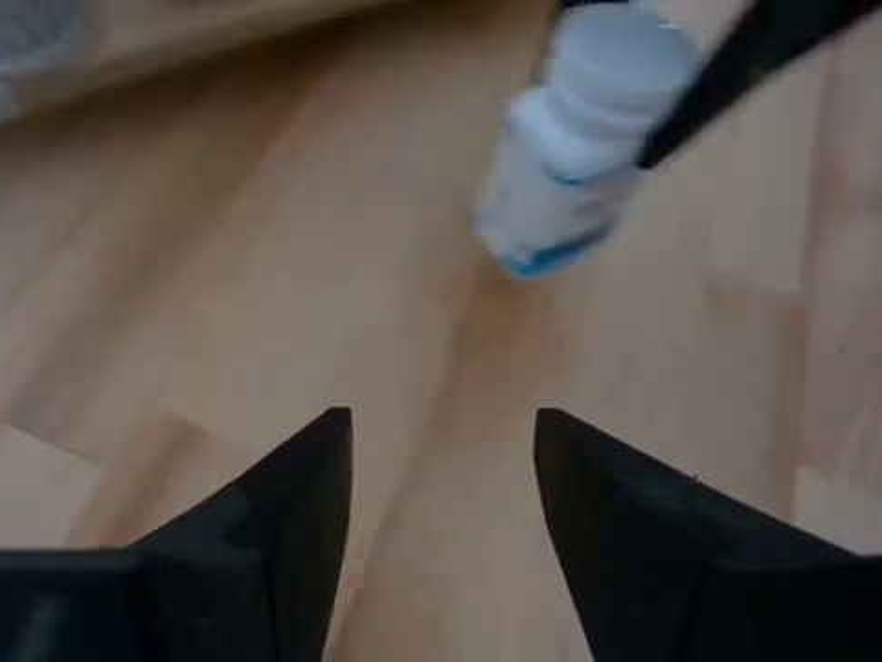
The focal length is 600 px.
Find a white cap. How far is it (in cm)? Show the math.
Position in the image: (623, 65)
Edge pixels: (553, 47), (688, 83)
Span in pixels = √((688 - 553)² + (83 - 47)²) = 140 px
Physical span ≈ 3.8 cm
Depth = focal length × physical span / span in pixels = 600 × 3.8 / 140 = 16.3 cm
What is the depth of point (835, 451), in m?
0.233
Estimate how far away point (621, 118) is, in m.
0.161
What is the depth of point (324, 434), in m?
0.091
